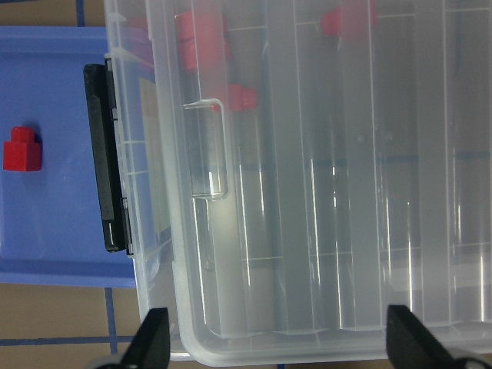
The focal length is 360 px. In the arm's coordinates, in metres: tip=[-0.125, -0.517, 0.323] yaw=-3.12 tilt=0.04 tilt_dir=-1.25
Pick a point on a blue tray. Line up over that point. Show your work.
Blue tray: at (51, 244)
Spot straight below the gripper: (262, 211)
Error right in the picture ≈ -0.295 m
Error up in the picture ≈ -0.041 m
Picture right, in the arm's axes = (cos(yaw), sin(yaw)) = (cos(-3.12), sin(-3.12)) = (-1.000, -0.022)
Picture up, in the arm's axes = (-sin(yaw), cos(yaw)) = (0.022, -1.000)
Move = error right * picture right + error up * picture up = -0.295 * (-1.000, -0.022) + (-0.041) * (0.022, -1.000) = (0.294, 0.047) m
Target = tip + move = (-0.125, -0.517) + (0.294, 0.047) = (0.169, -0.470) m
Length of the move = sqrt(0.294^2 + 0.047^2) = 0.298 m
Lined up already (within 0.02 m)? 0.298 >= 0.02, so no
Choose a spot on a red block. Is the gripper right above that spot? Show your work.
Red block: at (21, 150)
Spot straight below the gripper: (262, 211)
Error right in the picture ≈ -0.305 m
Error up in the picture ≈ 0.090 m
Picture right, in the arm's axes = (cos(yaw), sin(yaw)) = (cos(-3.12), sin(-3.12)) = (-1.000, -0.022)
Picture up, in the arm's axes = (-sin(yaw), cos(yaw)) = (0.022, -1.000)
Move = error right * picture right + error up * picture up = -0.305 * (-1.000, -0.022) + 0.090 * (0.022, -1.000) = (0.307, -0.083) m
Target = tip + move = (-0.125, -0.517) + (0.307, -0.083) = (0.182, -0.600) m
Length of the move = sqrt(0.307^2 + (-0.083)^2) = 0.318 m
Lined up (within 0.02 m)? 0.318 >= 0.02, so no
